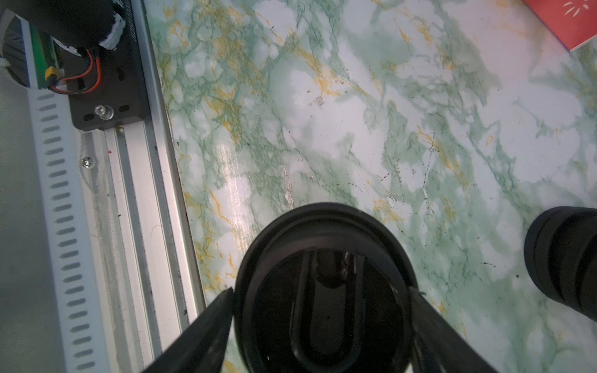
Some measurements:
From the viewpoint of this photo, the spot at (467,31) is 22.6 centimeters away.
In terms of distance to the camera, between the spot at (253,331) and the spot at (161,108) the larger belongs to the spot at (161,108).
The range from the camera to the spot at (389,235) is 10.0 centimeters.
